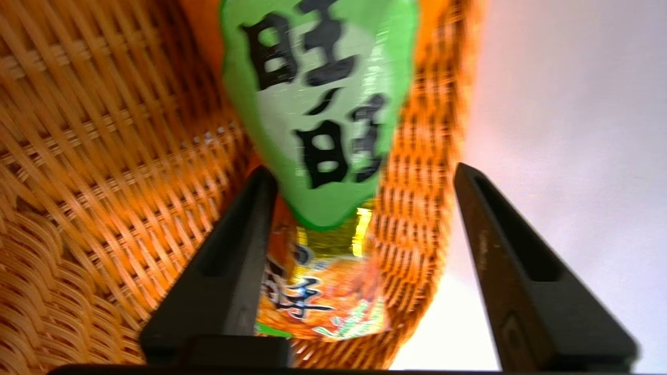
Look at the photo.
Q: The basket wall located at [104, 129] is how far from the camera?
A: The depth of the basket wall located at [104, 129] is 116 mm.
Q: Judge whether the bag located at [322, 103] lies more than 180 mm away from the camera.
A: no
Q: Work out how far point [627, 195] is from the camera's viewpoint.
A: The distance between the camera and point [627, 195] comes out to 278 mm.
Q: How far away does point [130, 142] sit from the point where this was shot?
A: In camera coordinates, point [130, 142] has a depth of 124 mm.
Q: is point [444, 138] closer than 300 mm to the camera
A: yes
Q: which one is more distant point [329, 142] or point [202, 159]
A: In this photo, of point [329, 142] and point [202, 159], the more distant one is point [202, 159].
